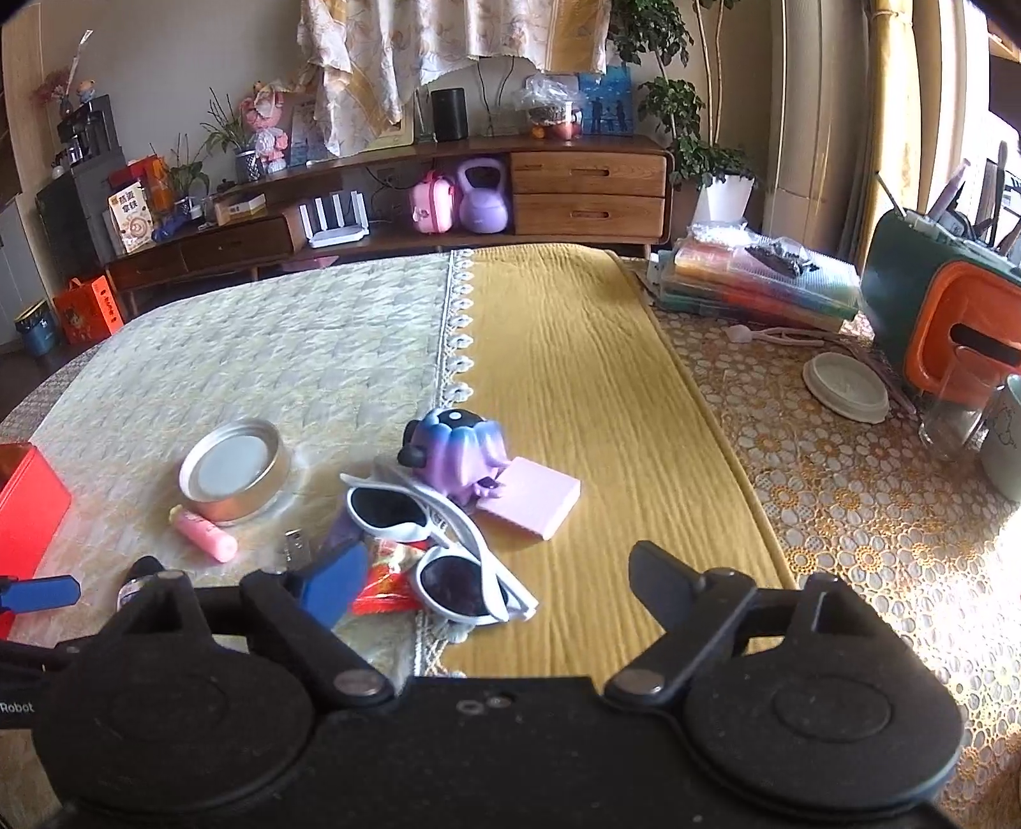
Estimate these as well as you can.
Query: Before I do anything, I need to know how wide the pink notepad is. No need to be exact.
Result: 4 centimetres.
Query: How wide is the purple toy at column 455, row 450, for grasping purposes? No need to be exact.
Result: 5 centimetres.
Query: how far is it the purple toy at column 455, row 450 to the pink notepad at column 536, row 499
No need to be exact.
Result: 5 centimetres.
